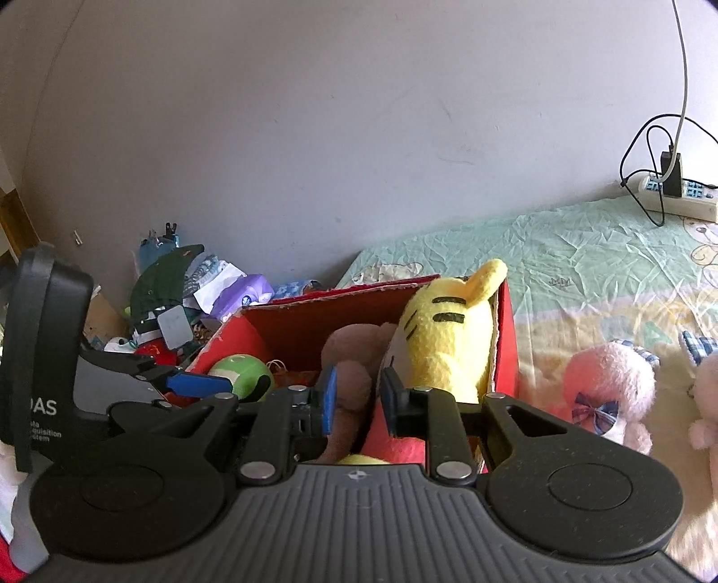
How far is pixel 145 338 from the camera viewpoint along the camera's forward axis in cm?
65.3

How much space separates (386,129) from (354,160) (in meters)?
0.09

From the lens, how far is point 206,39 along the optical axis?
49.1 centimetres

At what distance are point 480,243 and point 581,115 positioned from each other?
0.29 metres

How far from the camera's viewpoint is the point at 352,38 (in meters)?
0.44

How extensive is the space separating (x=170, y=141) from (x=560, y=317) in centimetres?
87.8

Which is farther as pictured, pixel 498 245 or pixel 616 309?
pixel 498 245

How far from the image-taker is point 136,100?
0.62 meters

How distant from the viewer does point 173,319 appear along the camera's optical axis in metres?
0.56

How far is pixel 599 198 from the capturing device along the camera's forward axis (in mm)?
465

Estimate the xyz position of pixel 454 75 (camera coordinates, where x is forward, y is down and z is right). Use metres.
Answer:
(0.438, -0.349, 0.152)

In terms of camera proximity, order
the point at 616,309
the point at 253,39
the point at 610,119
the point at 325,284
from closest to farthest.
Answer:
the point at 616,309 < the point at 610,119 < the point at 253,39 < the point at 325,284

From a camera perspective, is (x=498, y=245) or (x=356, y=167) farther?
(x=356, y=167)

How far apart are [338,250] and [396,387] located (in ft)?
2.06

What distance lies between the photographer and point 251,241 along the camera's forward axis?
0.78 m

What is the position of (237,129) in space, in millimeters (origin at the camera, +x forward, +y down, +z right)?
(611, -345, -257)

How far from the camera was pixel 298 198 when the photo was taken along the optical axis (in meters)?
0.67

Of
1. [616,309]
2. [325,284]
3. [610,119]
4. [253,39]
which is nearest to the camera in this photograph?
[616,309]

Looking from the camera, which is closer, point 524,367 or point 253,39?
point 524,367

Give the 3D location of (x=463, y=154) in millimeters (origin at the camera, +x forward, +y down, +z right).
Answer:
(517, -237, 177)

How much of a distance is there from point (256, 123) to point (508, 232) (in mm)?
522

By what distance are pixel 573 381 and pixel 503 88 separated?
457 millimetres

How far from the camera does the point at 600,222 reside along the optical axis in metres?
0.41
